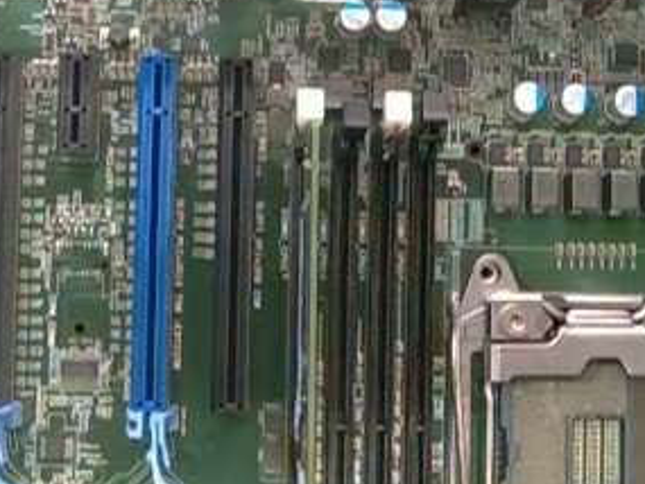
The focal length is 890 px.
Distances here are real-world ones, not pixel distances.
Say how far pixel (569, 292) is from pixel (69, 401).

135 millimeters

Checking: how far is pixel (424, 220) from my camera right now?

238 millimeters

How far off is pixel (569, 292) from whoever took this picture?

240 millimeters

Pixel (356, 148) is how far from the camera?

234 millimeters

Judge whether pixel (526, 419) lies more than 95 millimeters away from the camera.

yes

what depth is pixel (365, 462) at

231 millimeters

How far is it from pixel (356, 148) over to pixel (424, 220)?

26 millimeters

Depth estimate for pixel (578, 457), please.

235 millimeters

